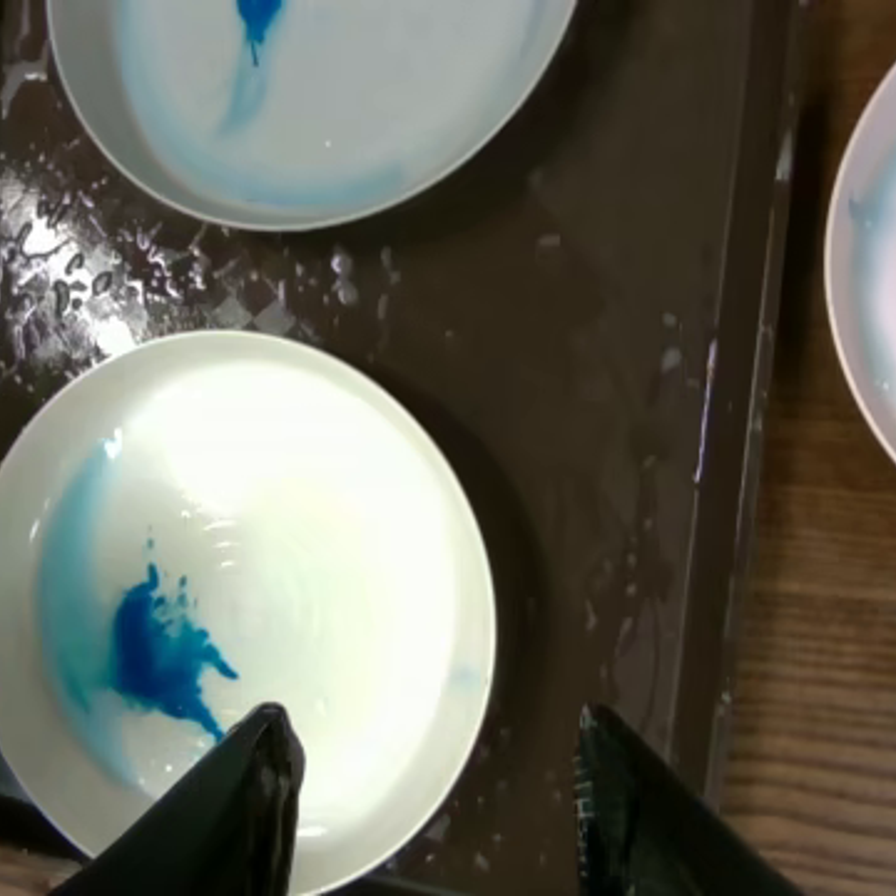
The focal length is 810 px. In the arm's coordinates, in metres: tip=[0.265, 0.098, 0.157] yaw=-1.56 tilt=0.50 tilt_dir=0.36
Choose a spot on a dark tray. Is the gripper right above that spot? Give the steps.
Dark tray: pixel (558, 314)
Spot straight below the gripper: (534, 574)
Error right in the image ≈ 0.008 m
Error up in the image ≈ 0.083 m
Image right, in the arm's axes = (cos(yaw), sin(yaw)) = (cos(-1.56), sin(-1.56)) = (0.011, -1.000)
Image up, in the arm's axes = (-sin(yaw), cos(yaw)) = (1.000, 0.011)
Move = error right · image right + error up · image up = 0.008 · (0.011, -1.000) + 0.083 · (1.000, 0.011) = (0.083, -0.007) m
Target = tip + move = (0.265, 0.098) + (0.083, -0.007) = (0.348, 0.091) m
Length of the move = √(0.083² + (-0.007)²) = 0.083 m
Lined up (within 0.02 m)? 0.083 ≥ 0.02, so no
